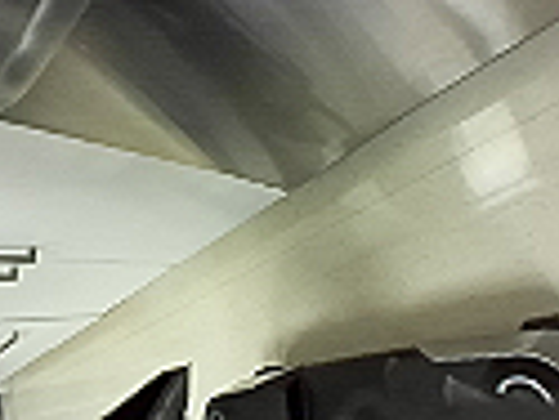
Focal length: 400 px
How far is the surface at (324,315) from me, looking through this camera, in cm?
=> Roughly 99.7 cm from the viewpoint.
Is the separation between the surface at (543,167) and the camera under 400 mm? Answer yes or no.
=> no
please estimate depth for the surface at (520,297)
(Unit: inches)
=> Roughly 30.0 in from the viewpoint.
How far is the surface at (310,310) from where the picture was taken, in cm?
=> Estimated at 102.3 cm.
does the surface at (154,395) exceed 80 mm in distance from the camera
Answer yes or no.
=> yes
